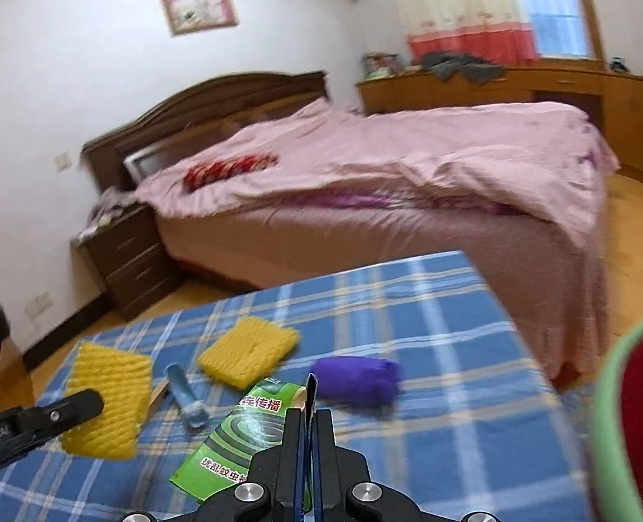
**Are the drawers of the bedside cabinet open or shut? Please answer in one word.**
Shut

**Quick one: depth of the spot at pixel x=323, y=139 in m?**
1.85

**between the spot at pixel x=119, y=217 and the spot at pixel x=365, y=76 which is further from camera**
spot at pixel x=365, y=76

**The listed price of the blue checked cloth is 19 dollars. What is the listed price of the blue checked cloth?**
19 dollars

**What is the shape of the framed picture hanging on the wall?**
The framed picture is rectangular.

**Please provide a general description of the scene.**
The photo shows a bedroom containing a large bed with pink bedding and a dark wooden headboard. In the foreground, a surface covered with a blue checked cloth holds several small items, including two yellow textured pieces, a purple item and a green packet. Black gripper parts are visible along the lower edge.

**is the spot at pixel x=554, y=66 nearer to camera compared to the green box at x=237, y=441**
no

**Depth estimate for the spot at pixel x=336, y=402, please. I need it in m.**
0.26

